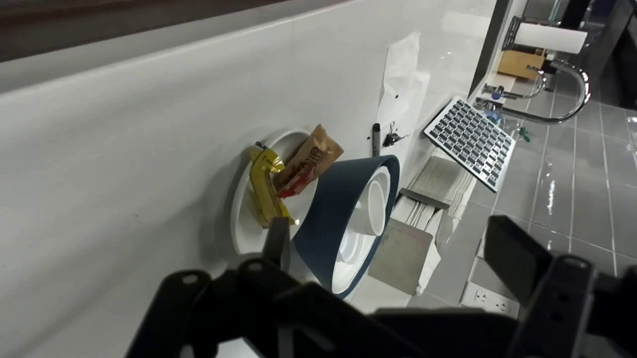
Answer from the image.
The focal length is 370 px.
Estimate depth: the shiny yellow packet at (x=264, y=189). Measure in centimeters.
26.1 centimeters

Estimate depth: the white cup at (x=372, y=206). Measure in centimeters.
41.3 centimeters

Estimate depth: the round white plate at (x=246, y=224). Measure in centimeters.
29.1 centimeters

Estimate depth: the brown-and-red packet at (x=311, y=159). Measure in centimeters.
31.4 centimeters

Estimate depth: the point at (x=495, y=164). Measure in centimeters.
87.2 centimeters

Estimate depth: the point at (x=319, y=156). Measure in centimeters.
31.7 centimeters

